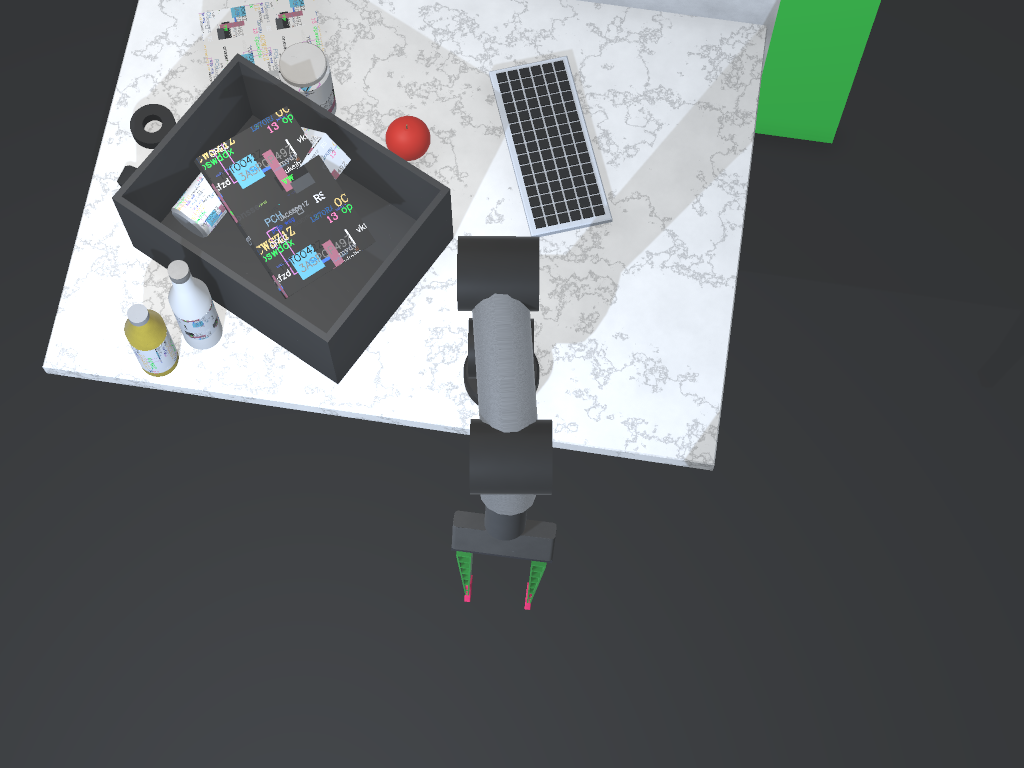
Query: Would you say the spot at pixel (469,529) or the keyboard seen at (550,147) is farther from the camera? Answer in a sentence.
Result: Of the spot at pixel (469,529) and the keyboard seen at (550,147), the camera is farther from the keyboard seen at (550,147).
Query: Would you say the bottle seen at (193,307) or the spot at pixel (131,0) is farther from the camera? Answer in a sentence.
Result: Of the bottle seen at (193,307) and the spot at pixel (131,0), the camera is farther from the spot at pixel (131,0).
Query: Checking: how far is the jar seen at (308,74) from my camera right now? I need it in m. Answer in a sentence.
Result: Looking through the camera, the jar seen at (308,74) is about 2.83m away.
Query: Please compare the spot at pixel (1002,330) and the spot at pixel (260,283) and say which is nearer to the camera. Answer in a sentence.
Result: Of the spot at pixel (260,283) and the spot at pixel (1002,330), the one nearer the lens is the spot at pixel (260,283).
